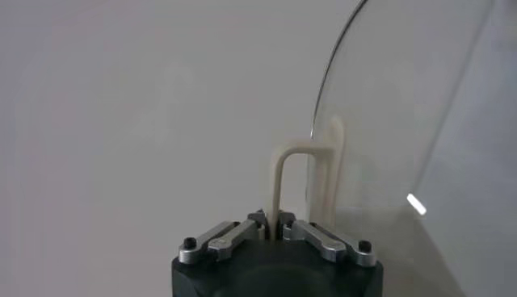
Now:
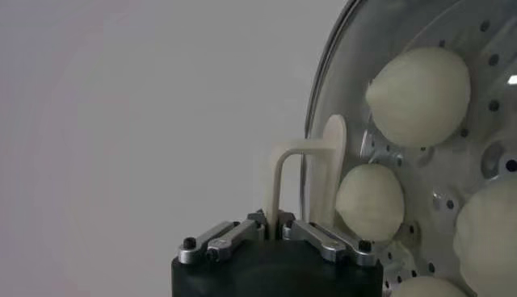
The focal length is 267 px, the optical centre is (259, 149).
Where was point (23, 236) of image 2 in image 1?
[85, 26]
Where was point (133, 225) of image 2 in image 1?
[193, 14]
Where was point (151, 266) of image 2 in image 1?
[213, 67]
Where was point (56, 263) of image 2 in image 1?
[121, 60]
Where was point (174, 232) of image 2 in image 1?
[238, 25]
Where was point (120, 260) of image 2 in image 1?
[182, 58]
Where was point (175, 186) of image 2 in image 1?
out of view
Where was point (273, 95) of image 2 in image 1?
out of view
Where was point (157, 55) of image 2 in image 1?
out of view
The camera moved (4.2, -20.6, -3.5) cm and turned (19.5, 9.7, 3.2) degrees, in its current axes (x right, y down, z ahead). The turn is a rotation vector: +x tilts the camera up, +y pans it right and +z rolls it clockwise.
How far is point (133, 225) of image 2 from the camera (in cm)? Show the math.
In image 1: (193, 14)
Lens distortion: small
With the camera's turn undone = (193, 14) rotated by (-19.5, -9.7, -3.2) degrees = (147, 115)
Parallax in y = 115 - 225 = -110 px
Pixels from centre = 115 - 149 = -34 px
Depth = (focal length * move down - pixels from centre * move ahead) / parallax = (267 * (-20.6) - (-34) * (-3.5)) / (-110) = (-5500.2 - 119) / (-110) = -5619.2 / (-110) = 51.1 cm
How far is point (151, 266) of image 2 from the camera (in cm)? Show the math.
In image 1: (213, 67)
Lens distortion: small
With the camera's turn undone = (213, 67) rotated by (-19.5, -9.7, -3.2) degrees = (165, 163)
Parallax in y = 163 - 266 = -103 px
Pixels from centre = 163 - 149 = 14 px
Depth = (focal length * move down - pixels from centre * move ahead) / parallax = (267 * (-20.6) - 14 * (-3.5)) / (-103) = (-5500.2 - (-49)) / (-103) = -5451.2 / (-103) = 52.9 cm
